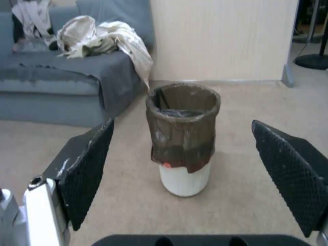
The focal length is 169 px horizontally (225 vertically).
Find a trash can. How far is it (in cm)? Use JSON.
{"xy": [183, 138], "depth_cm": 49.1}
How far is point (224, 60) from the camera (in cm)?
142.7
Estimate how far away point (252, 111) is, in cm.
102.7
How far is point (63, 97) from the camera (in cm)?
99.0
